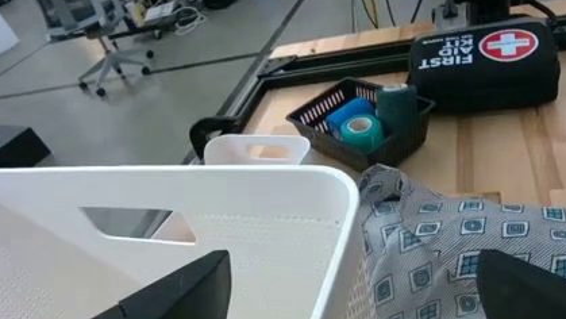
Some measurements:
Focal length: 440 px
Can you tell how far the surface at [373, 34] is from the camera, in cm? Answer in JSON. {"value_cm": 81.6}
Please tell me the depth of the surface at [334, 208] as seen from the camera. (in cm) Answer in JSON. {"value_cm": 18.1}
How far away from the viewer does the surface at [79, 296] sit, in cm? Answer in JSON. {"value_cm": 33.0}
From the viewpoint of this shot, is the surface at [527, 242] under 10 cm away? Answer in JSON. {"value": false}
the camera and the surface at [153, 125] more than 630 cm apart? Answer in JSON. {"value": false}
